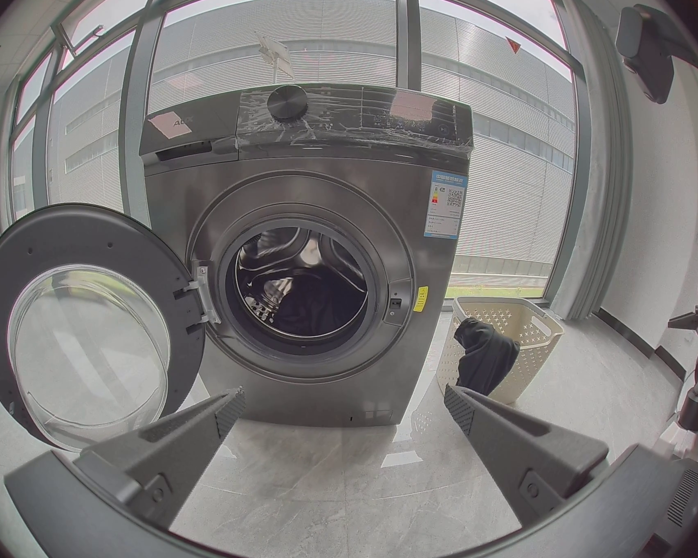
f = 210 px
> For this image, is the camera closer to the spot at (316, 169) or not, when compared with the spot at (301, 354)? (Y/N)
Y
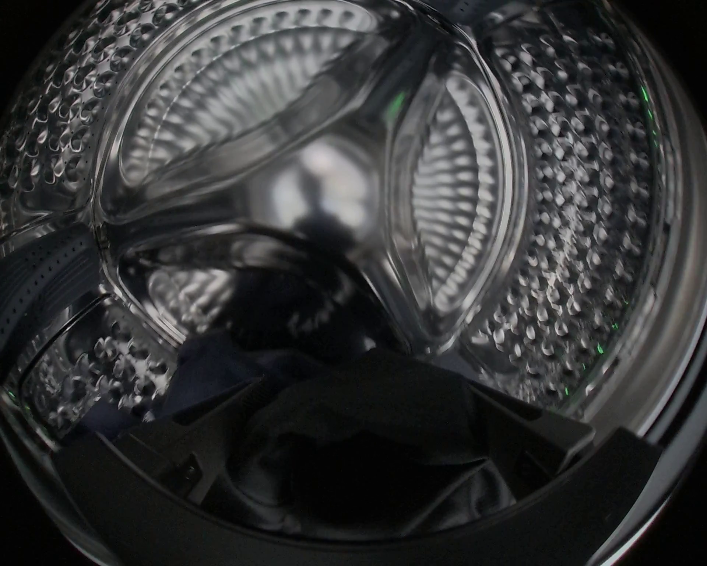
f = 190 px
> For this image, is the camera closer to the spot at (438, 331) or not, when compared with the spot at (235, 170)? (Y/N)
N
